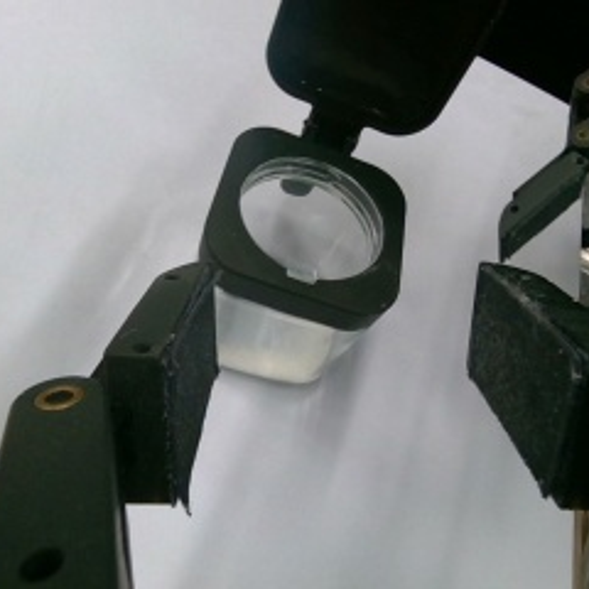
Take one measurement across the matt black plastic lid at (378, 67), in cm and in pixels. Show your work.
Physical span ≈ 7.4 cm
Edge pixels: (271, 67), (467, 67)
Span in the image = 467 − 271 = 196 px
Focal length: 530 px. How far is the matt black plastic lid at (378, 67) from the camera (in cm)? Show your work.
Depth = focal length × physical span / span in the image = 530 × 7.4 / 196 = 20.0 cm
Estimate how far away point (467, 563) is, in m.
0.242
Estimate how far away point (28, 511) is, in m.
0.053
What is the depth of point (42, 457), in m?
0.060
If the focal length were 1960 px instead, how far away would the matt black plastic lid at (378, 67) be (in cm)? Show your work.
Depth = focal length × physical span / span in the image = 1960 × 7.4 / 196 = 74.0 cm
